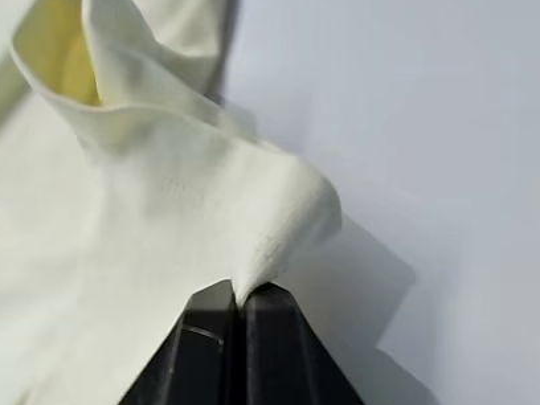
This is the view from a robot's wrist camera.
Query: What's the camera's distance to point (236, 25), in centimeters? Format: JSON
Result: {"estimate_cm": 17.7}
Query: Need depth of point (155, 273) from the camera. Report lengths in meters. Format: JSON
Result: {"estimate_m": 0.112}
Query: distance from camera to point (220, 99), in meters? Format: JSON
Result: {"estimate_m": 0.158}
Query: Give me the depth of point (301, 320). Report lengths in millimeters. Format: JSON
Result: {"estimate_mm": 71}
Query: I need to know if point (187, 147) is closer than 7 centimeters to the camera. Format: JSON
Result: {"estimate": false}
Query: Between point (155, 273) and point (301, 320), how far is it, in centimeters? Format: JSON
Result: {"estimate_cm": 5.7}
